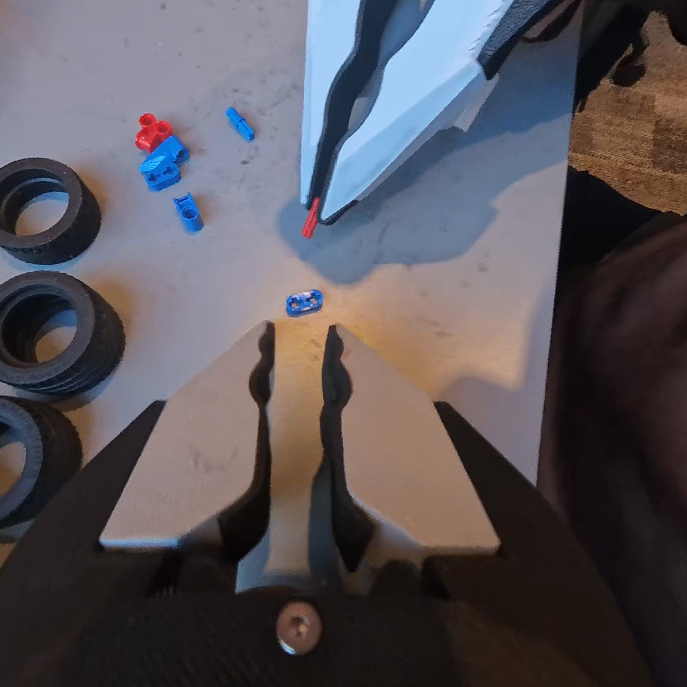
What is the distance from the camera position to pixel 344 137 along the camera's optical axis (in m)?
0.13

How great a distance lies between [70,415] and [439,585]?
0.14m

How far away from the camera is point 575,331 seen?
0.674ft

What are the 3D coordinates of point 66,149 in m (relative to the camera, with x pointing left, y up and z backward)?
(0.128, 0.088, -0.165)

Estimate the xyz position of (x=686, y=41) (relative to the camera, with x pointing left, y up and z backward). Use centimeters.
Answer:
(-18.0, 16.0, -23.6)

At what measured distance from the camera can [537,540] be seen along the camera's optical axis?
67mm

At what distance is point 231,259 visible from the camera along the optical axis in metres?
0.16

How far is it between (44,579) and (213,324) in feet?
0.36

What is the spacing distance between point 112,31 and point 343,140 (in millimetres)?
159

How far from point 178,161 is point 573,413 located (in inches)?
8.28

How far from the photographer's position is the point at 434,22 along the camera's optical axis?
11.1 cm

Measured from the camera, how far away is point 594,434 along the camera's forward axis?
166 millimetres

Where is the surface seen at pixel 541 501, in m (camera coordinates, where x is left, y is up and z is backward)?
(-0.036, -0.030, -0.073)

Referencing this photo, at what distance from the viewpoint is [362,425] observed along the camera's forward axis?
87mm

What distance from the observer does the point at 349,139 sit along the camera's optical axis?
127 millimetres

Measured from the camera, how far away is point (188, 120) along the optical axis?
0.18 metres

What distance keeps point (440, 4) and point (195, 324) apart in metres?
0.13

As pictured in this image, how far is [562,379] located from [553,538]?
14.4 centimetres
